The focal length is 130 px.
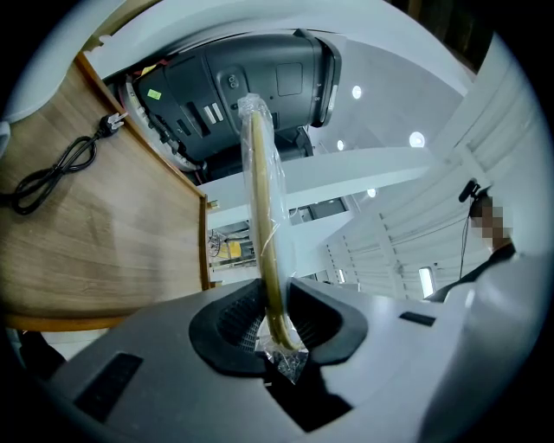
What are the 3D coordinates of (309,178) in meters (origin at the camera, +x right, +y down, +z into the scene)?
(0.192, -0.225, 0.715)

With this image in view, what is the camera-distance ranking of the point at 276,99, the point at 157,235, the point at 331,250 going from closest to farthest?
the point at 157,235
the point at 276,99
the point at 331,250

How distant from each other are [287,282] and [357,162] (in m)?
0.932

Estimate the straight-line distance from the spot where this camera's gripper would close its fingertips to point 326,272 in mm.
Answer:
5321

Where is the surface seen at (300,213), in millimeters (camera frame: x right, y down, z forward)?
(1048, -198, 5381)

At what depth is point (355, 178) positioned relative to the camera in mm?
694

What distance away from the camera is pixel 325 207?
5.359 meters

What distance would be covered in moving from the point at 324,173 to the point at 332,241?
3.933m

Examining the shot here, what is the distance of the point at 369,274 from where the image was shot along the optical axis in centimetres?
268.4

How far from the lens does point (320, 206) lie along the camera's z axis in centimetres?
538.5

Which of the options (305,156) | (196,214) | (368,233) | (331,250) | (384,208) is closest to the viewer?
(196,214)

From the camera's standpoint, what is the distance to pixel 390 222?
190.7 centimetres

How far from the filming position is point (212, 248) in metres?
1.208

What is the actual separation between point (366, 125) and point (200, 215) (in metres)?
4.480

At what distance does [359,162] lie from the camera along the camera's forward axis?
73.7 cm

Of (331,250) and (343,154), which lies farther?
(331,250)

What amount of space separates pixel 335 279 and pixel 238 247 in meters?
4.214

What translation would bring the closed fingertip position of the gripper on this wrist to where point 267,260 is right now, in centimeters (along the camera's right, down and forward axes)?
(-1.4, -2.3, -1.8)

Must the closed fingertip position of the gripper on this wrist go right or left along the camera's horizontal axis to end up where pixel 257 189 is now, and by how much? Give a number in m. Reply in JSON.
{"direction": "left", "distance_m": 0.022}

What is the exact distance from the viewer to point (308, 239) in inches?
189.55

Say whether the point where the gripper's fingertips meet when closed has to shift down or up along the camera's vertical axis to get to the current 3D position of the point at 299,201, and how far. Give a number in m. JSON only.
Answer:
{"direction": "up", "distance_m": 0.158}

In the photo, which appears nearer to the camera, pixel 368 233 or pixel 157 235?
pixel 157 235

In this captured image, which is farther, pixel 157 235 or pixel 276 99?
pixel 276 99

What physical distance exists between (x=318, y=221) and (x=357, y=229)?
7.043 ft

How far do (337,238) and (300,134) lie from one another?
3.601 meters

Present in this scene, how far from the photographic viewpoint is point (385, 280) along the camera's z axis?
216.3cm

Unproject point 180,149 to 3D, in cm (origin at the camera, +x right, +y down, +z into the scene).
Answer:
(-56.2, -40.7, 61.9)
